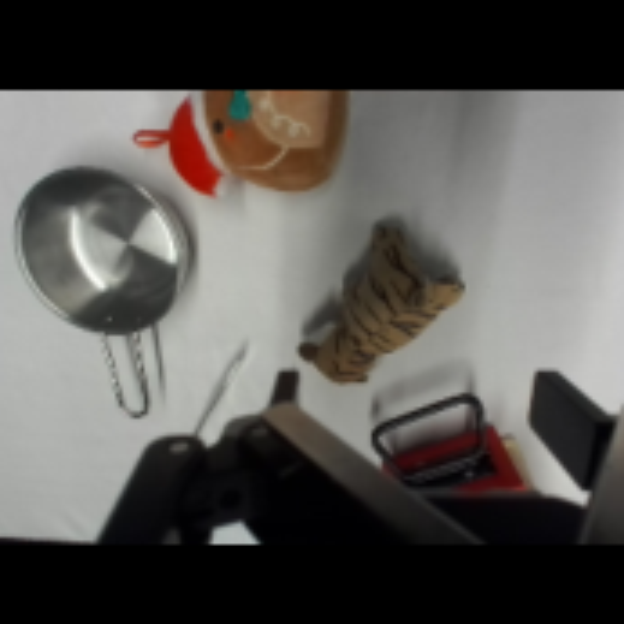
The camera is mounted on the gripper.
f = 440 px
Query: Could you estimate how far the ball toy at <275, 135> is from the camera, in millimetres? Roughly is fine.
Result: About 310 mm
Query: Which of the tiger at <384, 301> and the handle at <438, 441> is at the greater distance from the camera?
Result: The handle
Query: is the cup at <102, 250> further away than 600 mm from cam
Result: Nope
